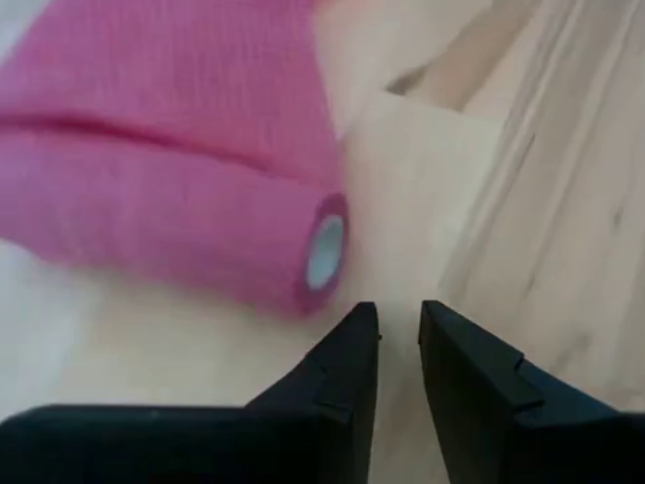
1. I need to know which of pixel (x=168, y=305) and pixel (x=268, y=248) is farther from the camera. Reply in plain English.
I think pixel (x=168, y=305).
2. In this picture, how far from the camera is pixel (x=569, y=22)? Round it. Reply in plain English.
About 14 centimeters from the camera.
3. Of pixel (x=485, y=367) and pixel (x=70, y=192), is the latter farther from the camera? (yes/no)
yes
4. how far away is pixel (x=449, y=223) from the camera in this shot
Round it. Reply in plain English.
The camera is 12 centimeters from pixel (x=449, y=223).
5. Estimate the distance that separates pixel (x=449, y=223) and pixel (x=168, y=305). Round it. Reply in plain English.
Estimated: 8 centimeters.
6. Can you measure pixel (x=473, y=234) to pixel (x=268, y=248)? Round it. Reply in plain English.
About 6 centimeters.
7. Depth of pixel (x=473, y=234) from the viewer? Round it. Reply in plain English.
I'd estimate 12 centimeters.
